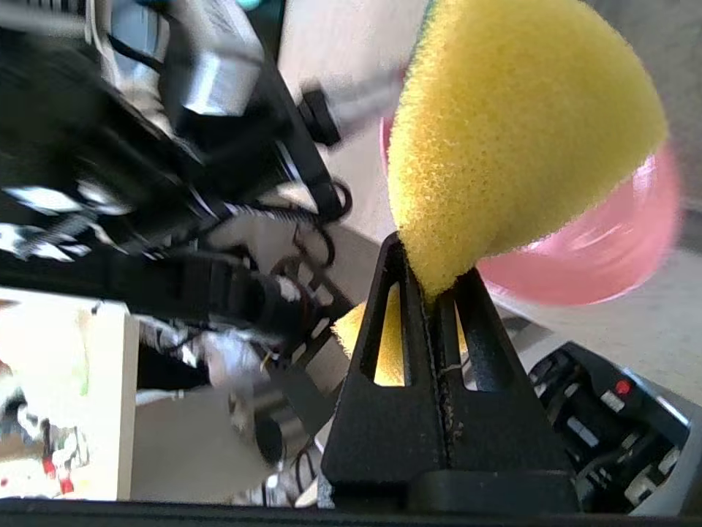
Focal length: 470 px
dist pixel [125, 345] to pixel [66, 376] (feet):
1.2
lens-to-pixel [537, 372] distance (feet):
3.5
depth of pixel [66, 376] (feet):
4.8
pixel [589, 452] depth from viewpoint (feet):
3.1
